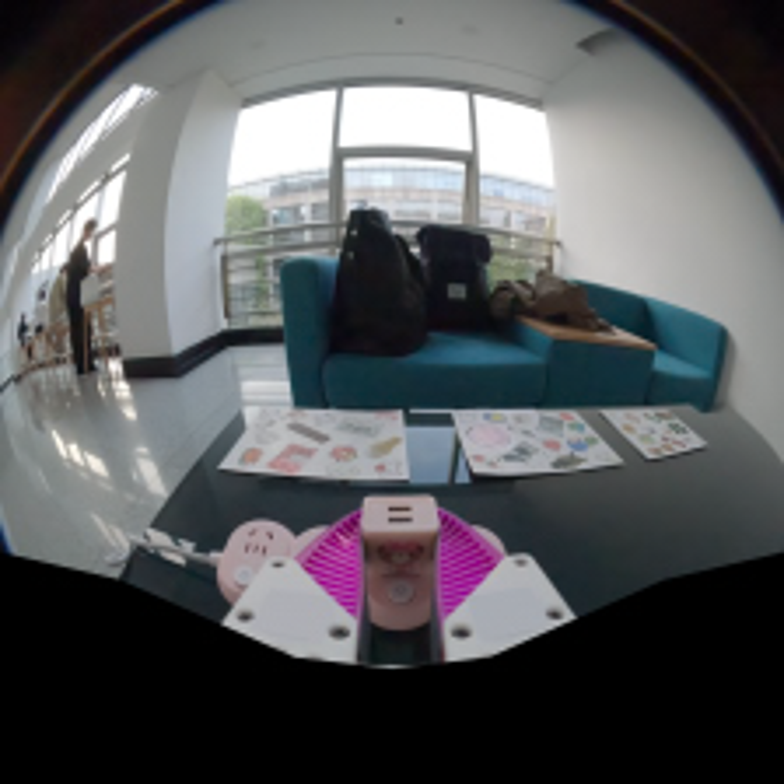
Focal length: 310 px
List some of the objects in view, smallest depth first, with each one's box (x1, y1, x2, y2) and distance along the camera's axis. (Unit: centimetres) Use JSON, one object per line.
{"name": "sticker sheet", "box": [452, 410, 623, 476], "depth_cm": 36.5}
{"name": "sticker sheet", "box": [220, 406, 410, 480], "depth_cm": 36.7}
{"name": "black backpack", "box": [332, 210, 427, 357], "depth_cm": 71.0}
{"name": "teal sofa", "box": [280, 256, 724, 410], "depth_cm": 74.0}
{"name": "brown bag", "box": [490, 270, 612, 332], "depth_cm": 77.9}
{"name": "black backpack", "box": [416, 224, 494, 329], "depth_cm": 105.8}

